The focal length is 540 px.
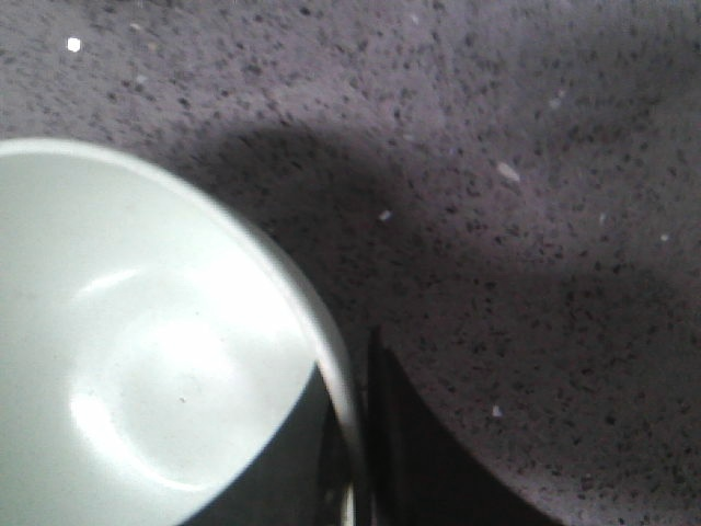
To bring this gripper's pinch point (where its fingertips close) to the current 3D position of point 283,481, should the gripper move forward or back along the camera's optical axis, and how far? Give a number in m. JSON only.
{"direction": "back", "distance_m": 0.046}

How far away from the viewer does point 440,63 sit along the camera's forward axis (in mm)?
161

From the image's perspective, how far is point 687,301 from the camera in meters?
0.146

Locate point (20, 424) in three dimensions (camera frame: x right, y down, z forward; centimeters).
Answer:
(-9.0, 4.8, 15.1)

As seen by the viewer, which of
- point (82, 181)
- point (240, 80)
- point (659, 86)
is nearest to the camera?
point (82, 181)

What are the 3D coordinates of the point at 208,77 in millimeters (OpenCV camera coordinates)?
(-45, -57, 177)

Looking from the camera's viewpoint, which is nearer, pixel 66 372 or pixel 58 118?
pixel 66 372

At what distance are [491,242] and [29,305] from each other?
0.130 m

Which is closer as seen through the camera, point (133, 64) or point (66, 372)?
point (66, 372)

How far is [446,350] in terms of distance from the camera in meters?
0.160

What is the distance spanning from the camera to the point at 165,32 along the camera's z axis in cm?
18.1

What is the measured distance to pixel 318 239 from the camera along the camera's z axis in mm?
169

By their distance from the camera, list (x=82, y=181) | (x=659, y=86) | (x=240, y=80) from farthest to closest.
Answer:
(x=240, y=80), (x=659, y=86), (x=82, y=181)

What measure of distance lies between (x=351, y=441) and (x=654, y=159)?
118mm

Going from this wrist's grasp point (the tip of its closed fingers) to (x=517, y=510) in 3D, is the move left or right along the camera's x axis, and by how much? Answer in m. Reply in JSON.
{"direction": "right", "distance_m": 0.017}

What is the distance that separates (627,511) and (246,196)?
0.143 metres

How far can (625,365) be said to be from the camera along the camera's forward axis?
0.491 feet

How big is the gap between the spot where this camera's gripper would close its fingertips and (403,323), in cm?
4.9

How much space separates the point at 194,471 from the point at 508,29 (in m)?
0.157

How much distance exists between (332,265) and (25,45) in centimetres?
13.6

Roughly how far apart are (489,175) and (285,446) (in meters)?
0.106

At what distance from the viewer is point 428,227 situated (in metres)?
0.162

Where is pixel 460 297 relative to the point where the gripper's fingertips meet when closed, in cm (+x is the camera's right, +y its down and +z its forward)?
(3.1, -1.8, 4.3)

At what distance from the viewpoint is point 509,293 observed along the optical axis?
0.156 m

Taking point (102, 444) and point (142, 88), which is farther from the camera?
point (142, 88)

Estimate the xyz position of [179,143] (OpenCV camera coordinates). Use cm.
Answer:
(-5.6, -3.6, 18.0)

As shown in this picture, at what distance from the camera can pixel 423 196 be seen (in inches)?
6.38
